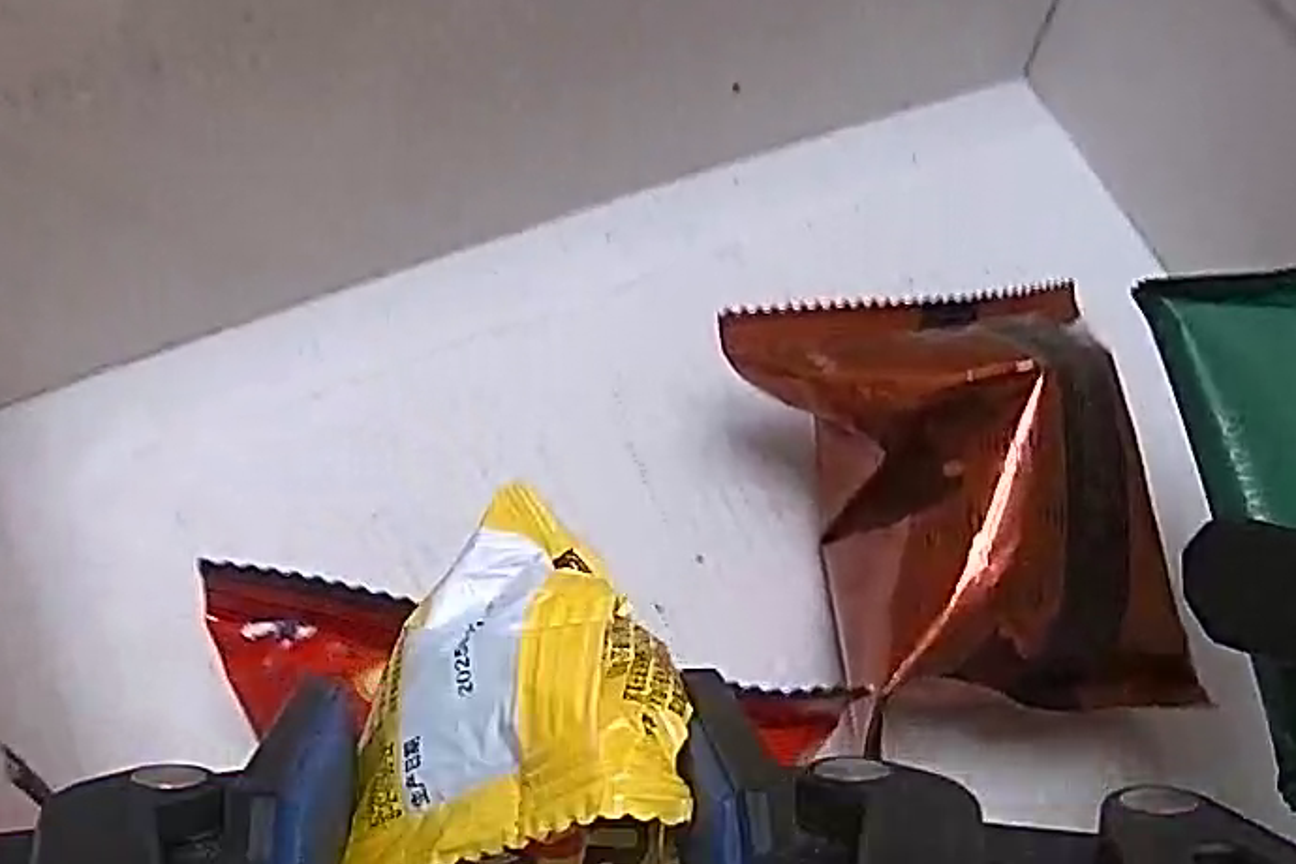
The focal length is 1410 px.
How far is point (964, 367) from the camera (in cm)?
23.4
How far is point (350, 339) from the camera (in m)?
0.292
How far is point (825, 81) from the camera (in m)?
0.311
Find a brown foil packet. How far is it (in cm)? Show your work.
Pixel: (975, 447)
Endpoints: (905, 302), (1011, 697)
Apparent span = sqrt((1011 - 905)**2 + (697 - 302)**2) = 409 px
True span ~ 7.2 cm
Distance = focal length * true span / apparent span = 1410 * 7.2 / 409 = 24.8 cm
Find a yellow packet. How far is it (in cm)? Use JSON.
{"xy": [526, 710], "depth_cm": 12.9}
